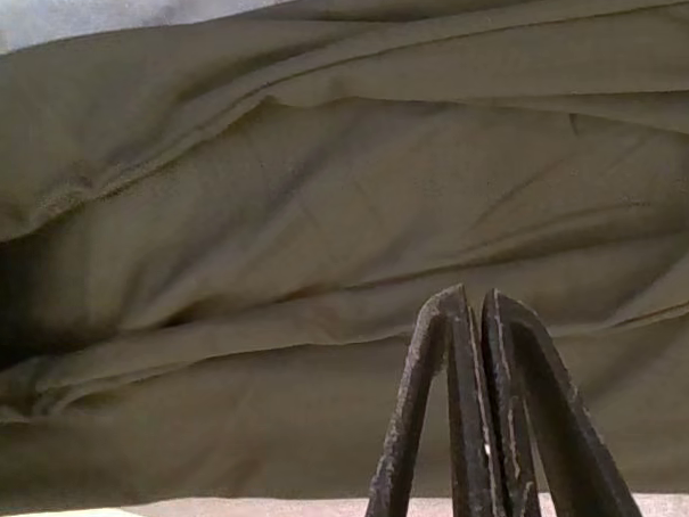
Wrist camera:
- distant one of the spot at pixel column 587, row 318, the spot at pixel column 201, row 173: the spot at pixel column 201, row 173
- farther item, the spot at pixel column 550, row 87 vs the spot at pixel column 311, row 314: the spot at pixel column 311, row 314
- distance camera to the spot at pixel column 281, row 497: 38.5 cm
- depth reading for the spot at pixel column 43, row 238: 38.7 cm
